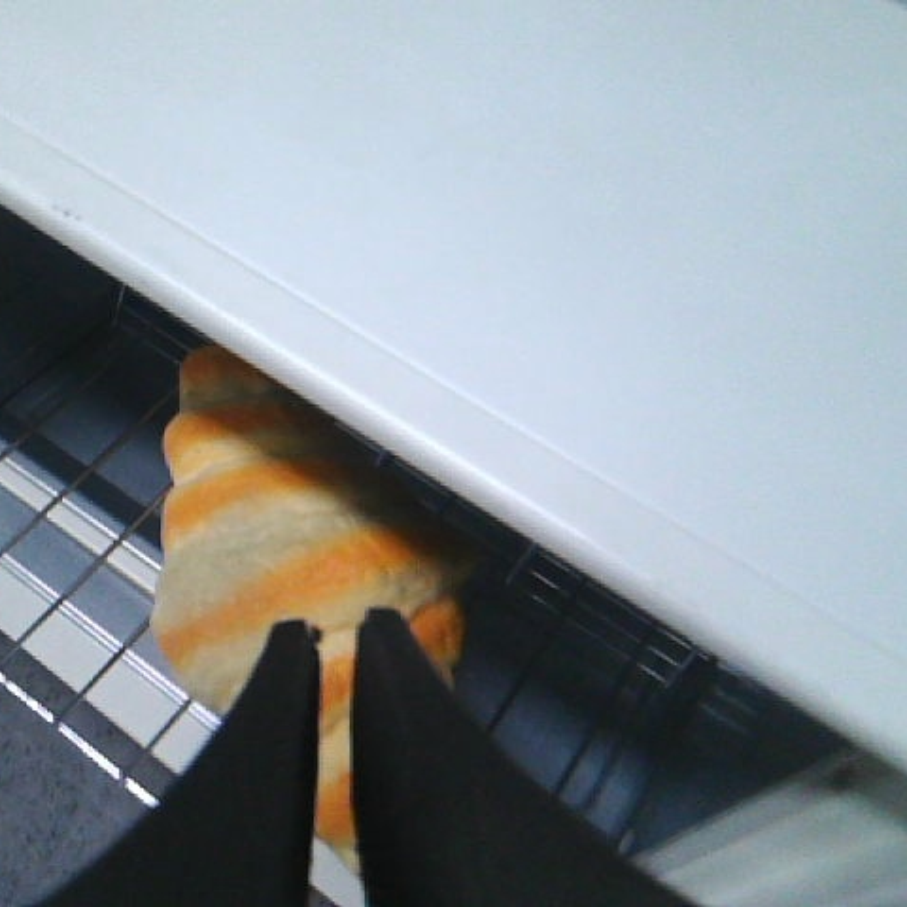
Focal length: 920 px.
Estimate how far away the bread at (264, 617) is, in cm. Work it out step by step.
True span ≈ 7.2 cm
Edges: (191, 691), (395, 487)
Span in the image = √((395 − 191)² + (691 − 487)²) = 288 px
Distance from the camera = focal length × true span / span in the image = 920 × 7.2 / 288 = 23.0 cm
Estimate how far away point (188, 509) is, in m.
0.24
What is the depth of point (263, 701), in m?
0.09
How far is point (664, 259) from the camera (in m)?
0.18
